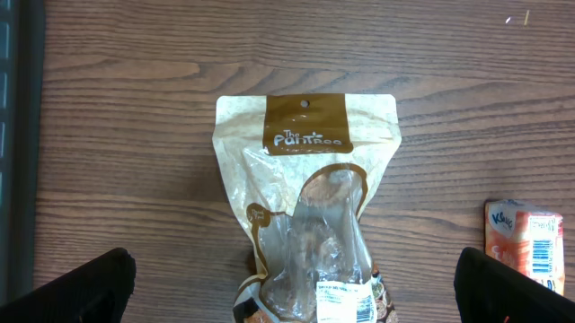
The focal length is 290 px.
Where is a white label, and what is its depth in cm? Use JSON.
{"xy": [346, 301], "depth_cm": 22.9}
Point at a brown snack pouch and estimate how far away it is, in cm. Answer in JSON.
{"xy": [306, 146], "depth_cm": 22.7}
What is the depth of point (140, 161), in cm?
25.9
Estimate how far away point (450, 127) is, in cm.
25.9
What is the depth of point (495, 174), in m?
0.259
